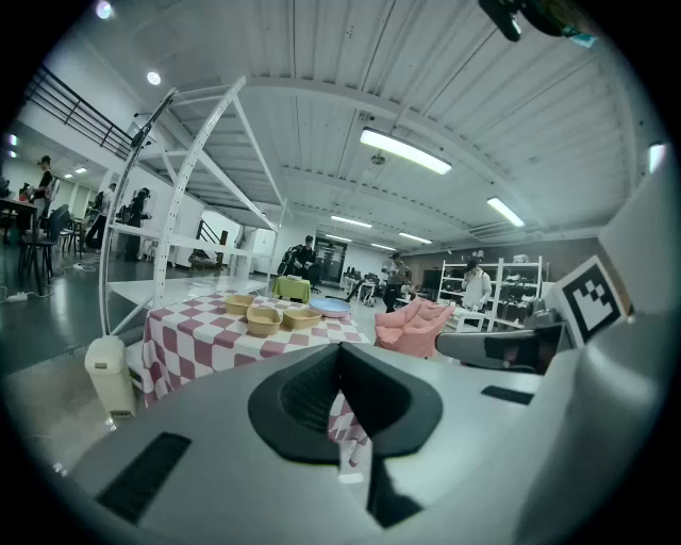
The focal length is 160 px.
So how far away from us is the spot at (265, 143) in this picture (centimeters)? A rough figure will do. Estimated at 205cm.
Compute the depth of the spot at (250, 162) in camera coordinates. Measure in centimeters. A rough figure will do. Maybe 124cm.
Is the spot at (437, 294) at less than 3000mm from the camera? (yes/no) No.
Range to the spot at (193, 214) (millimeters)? Maybe 2920mm.
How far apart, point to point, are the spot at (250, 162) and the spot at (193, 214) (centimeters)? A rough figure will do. It's about 311cm.
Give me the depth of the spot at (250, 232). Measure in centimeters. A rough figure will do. 233cm from the camera.
